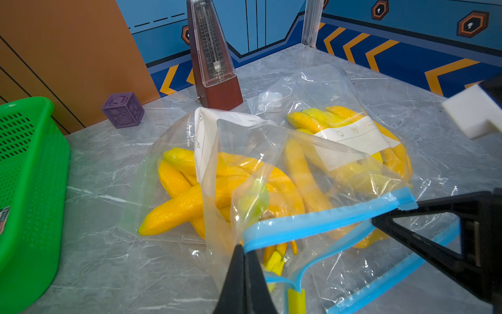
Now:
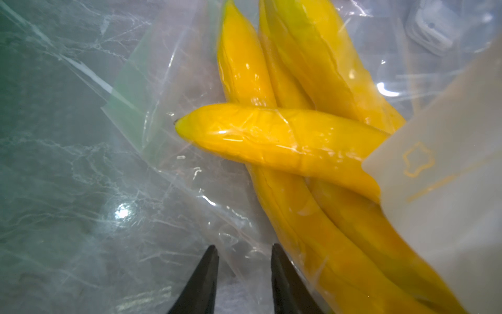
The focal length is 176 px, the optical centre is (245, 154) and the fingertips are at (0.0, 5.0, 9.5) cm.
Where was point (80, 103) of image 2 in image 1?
[106, 212]
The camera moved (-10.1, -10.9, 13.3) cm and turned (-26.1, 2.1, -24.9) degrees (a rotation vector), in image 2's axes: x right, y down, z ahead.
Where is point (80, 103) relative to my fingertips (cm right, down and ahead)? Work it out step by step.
In image 1: (106, 212)
Lens distortion: small, but non-square pixels can throw off triangulation
Estimated depth ~ 13.4 cm
Right of the camera ~ -12.6 cm
Down from the camera ~ -3.6 cm
From the fingertips = (right, down, depth) - fingertips = (-12.6, -3.6, 13.4) - (0.0, 5.0, 9.5) = (-12.6, -8.6, 3.9) cm
Is that point where the fingertips would close? no
